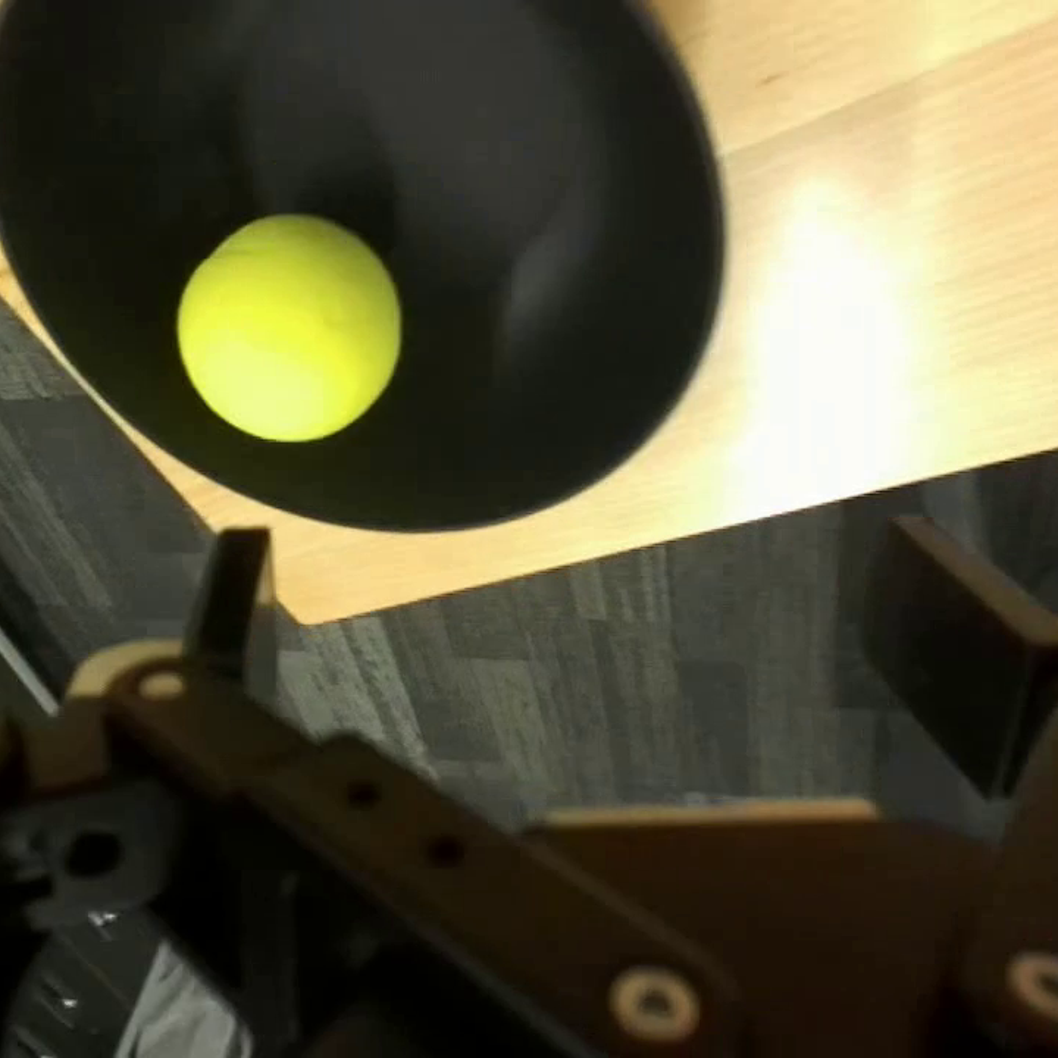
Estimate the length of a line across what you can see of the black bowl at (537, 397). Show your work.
Real size ≈ 17.0 cm
Opposite edges: (11, 265), (722, 265)
Apparent size = 722 - 11 = 711 px
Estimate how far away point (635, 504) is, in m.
0.352
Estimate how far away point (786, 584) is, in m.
1.251
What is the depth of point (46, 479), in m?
1.545
